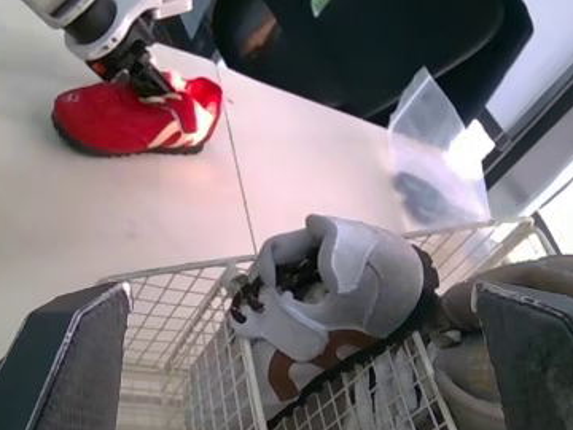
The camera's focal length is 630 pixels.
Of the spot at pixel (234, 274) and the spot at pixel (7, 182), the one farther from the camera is the spot at pixel (7, 182).
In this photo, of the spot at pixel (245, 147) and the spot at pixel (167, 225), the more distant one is the spot at pixel (245, 147).
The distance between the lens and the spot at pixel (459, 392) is 25.9 cm.
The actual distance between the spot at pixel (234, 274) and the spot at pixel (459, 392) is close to 12.7 cm.
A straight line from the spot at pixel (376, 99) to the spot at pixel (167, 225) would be 59.6 cm long.
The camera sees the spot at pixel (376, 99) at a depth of 103.4 cm.
